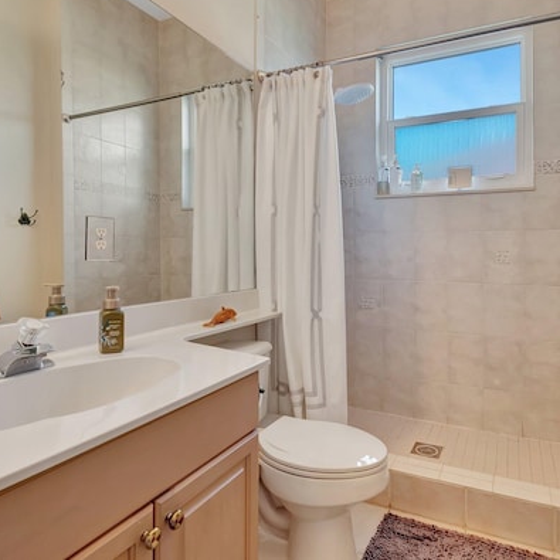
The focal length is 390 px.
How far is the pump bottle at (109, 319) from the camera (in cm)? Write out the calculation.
Opposite edges: (111, 285), (111, 353)
Actual size ≈ 19.1 cm
Size in the image = 353 − 285 = 68 px
Distance from the camera = focal length × actual size / size in the image = 390 × 19.1 / 68 = 109.5 cm
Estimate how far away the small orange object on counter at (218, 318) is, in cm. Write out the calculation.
Opposite edges: (203, 325), (236, 310)
Actual size ≈ 14.7 cm
Size in the image = √((236 − 203)² + (325 − 310)²) = 36 px
Distance from the camera = focal length × actual size / size in the image = 390 × 14.7 / 36 = 159.2 cm
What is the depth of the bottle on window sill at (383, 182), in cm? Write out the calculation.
Opposite edges: (383, 165), (383, 196)
Actual size ≈ 18.7 cm
Size in the image = 196 − 165 = 31 px
Distance from the camera = focal length × actual size / size in the image = 390 × 18.7 / 31 = 235.3 cm
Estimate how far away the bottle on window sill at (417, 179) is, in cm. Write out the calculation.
Opposite edges: (416, 163), (416, 191)
Actual size ≈ 16.4 cm
Size in the image = 191 − 163 = 28 px
Distance from the camera = focal length × actual size / size in the image = 390 × 16.4 / 28 = 228.4 cm
